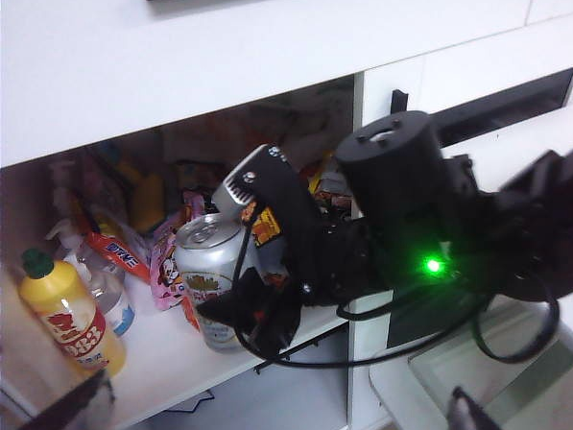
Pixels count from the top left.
<question>need to line the fingers up with the can at (207, 242), which way, left or right?
A) left B) right</question>
<answer>A</answer>
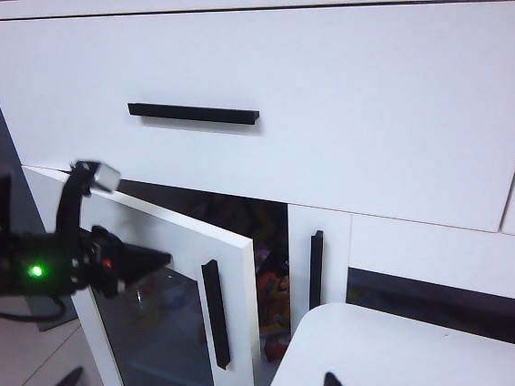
<question>need to line the fingers up with the black drawer handle at (147, 109), which way, left or right?
A) left B) right</question>
<answer>A</answer>
